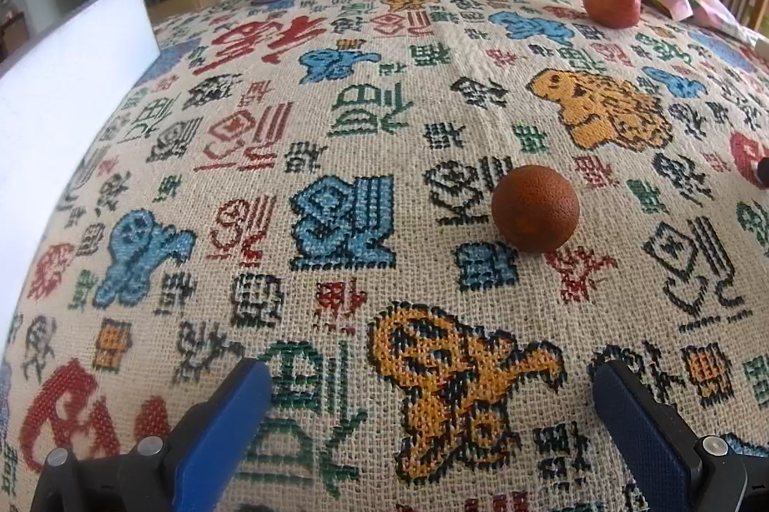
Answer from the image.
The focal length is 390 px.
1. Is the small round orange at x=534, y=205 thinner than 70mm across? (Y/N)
Y
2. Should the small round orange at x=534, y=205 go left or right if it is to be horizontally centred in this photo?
left
